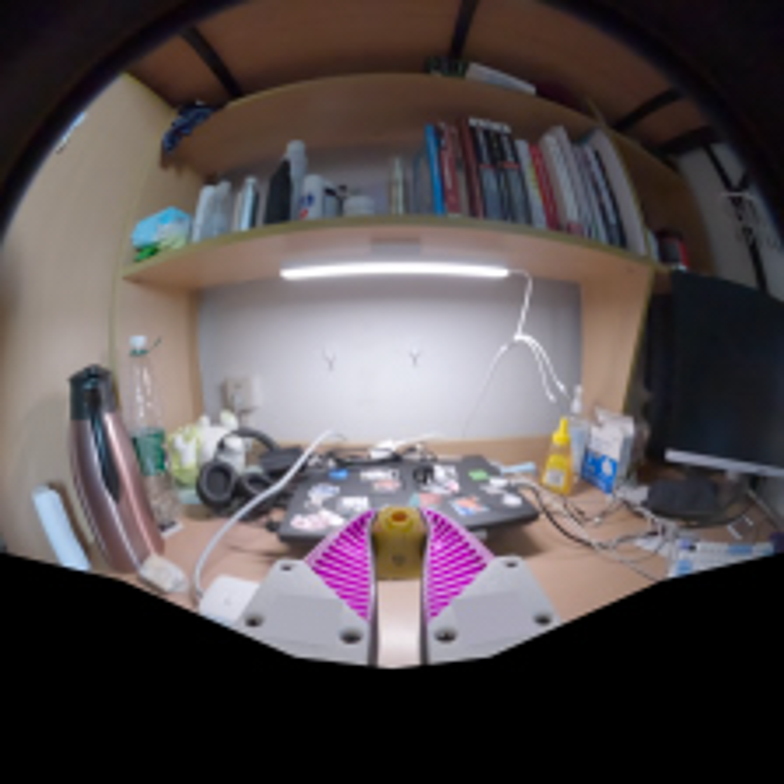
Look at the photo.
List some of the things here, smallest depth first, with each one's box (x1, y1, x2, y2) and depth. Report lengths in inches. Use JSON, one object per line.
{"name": "white power adapter", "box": [200, 574, 259, 626], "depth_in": 8.9}
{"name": "clear plastic bottle", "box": [122, 336, 182, 528], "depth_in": 14.2}
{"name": "book", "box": [539, 133, 584, 234], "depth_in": 15.3}
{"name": "book", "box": [578, 144, 626, 248], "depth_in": 15.4}
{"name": "book", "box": [434, 122, 462, 217], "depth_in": 15.8}
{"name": "book", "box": [497, 122, 532, 224], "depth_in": 15.8}
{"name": "book", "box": [458, 119, 483, 217], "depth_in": 15.9}
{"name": "book", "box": [469, 119, 504, 220], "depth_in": 15.9}
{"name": "book", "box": [514, 140, 550, 228], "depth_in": 16.8}
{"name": "black headphones", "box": [196, 427, 280, 522], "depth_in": 18.6}
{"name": "yellow glue bottle", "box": [542, 416, 574, 497], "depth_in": 19.9}

